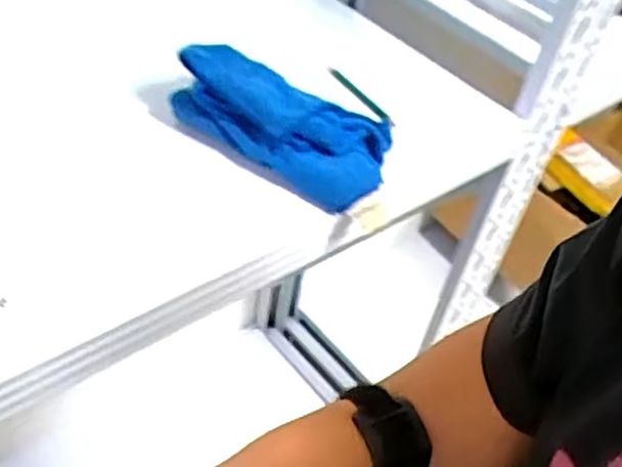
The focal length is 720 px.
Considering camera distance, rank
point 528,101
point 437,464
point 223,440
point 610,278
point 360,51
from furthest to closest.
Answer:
point 223,440 > point 360,51 > point 528,101 > point 437,464 > point 610,278

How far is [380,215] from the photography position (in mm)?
668

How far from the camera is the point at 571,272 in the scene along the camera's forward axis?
364mm

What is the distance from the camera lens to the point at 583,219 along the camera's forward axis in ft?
5.234

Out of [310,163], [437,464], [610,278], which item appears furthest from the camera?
[310,163]

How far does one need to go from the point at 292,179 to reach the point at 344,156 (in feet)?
0.173

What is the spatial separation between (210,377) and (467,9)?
0.856 meters

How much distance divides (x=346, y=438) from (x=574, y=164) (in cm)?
137.0

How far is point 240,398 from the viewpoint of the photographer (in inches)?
58.84

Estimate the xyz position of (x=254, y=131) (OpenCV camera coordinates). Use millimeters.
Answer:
(-53, -95, 673)

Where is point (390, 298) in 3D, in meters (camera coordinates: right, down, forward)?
(0.203, 0.167, 1.864)

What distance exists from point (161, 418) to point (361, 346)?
2.119 feet

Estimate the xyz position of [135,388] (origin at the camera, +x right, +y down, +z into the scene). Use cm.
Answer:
(-33.3, 29.4, 136.5)

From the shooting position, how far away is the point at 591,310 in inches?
13.10

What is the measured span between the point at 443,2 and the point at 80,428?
943 mm

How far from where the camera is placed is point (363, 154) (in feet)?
2.226

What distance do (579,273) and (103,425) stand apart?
3.828 ft

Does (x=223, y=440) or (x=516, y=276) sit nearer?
(x=223, y=440)

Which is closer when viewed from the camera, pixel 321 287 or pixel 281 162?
pixel 281 162

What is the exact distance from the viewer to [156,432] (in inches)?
55.65

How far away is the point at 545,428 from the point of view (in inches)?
14.19

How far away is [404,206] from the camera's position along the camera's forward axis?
74.5cm
